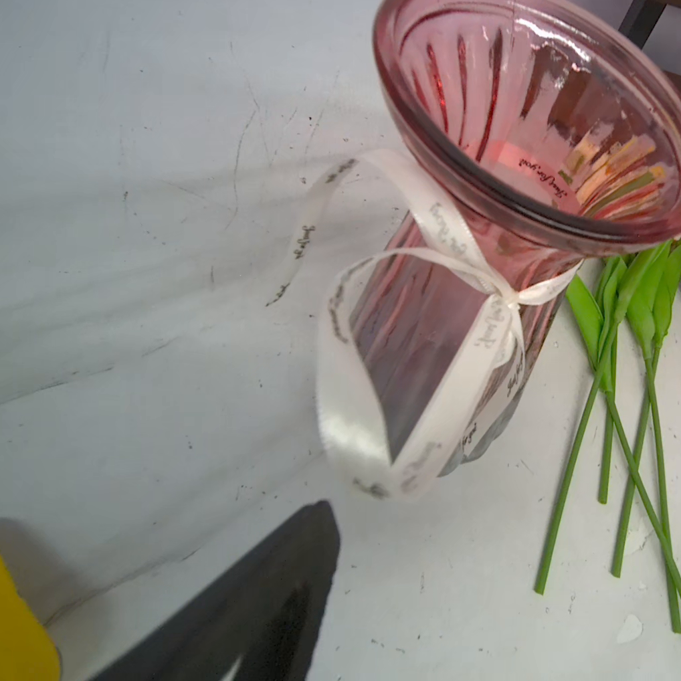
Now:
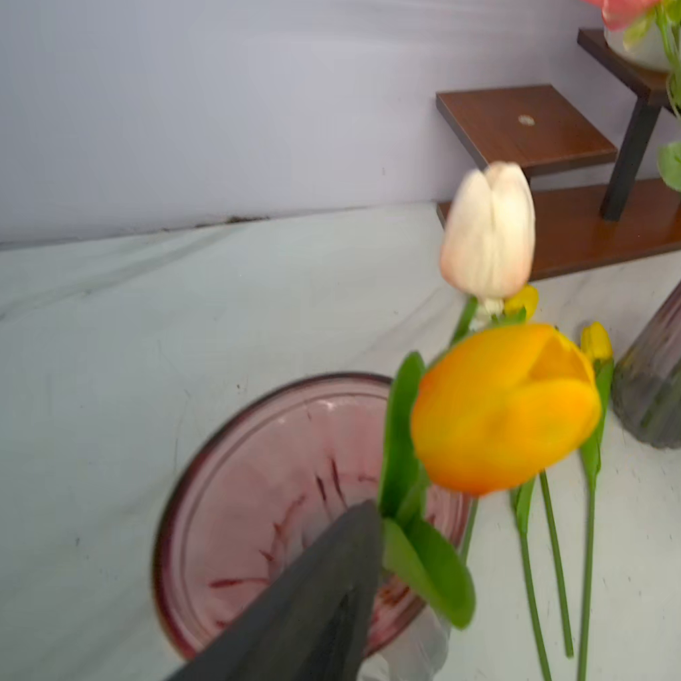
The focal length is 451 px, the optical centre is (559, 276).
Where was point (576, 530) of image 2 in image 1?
[635, 378]
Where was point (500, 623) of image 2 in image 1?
[548, 428]
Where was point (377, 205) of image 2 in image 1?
hidden
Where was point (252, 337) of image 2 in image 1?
[329, 79]
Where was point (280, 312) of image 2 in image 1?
[361, 68]
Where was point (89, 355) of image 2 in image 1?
[155, 26]
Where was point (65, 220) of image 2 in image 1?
out of view
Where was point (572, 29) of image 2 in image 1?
out of view
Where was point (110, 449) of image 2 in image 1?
[169, 124]
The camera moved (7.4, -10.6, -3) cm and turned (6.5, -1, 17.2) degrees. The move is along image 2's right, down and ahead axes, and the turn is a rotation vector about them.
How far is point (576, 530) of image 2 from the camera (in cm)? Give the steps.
Same point in image 1: (635, 378)
Lens distortion: small, but non-square pixels can throw off triangulation
Estimated depth ≈ 37.5 cm
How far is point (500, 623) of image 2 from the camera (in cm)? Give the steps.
Same point in image 1: (548, 428)
Lens distortion: small, but non-square pixels can throw off triangulation
Estimated depth ≈ 32.3 cm
